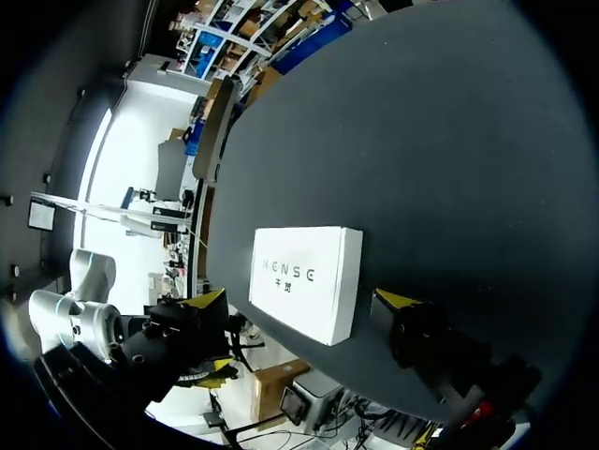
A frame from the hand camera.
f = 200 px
| the spot at pixel (337,147) z-depth | 286 mm |
| farther one between the spot at pixel (166,162) and the spot at pixel (257,149) | The spot at pixel (166,162) |
| lens-to-spot at pixel (303,229) distance | 253 mm |
| farthest of the spot at pixel (309,111) and the spot at pixel (436,283) | The spot at pixel (309,111) |
| the spot at pixel (284,329) depth | 318 mm |
